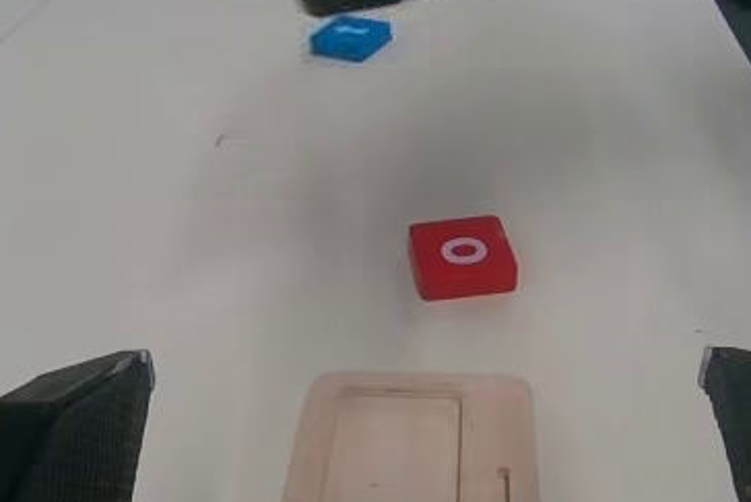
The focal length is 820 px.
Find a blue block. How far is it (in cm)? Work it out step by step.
Pixel: (353, 36)
Edge pixels: (313, 33), (388, 42)
Span in pixels = √((388 - 313)² + (42 - 33)²) = 76 px
Real span ≈ 3.9 cm
Depth = focal length × real span / span in pixels = 820 × 3.9 / 76 = 42.1 cm
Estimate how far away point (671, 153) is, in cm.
30.8
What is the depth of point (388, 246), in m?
0.28
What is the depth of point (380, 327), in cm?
24.7
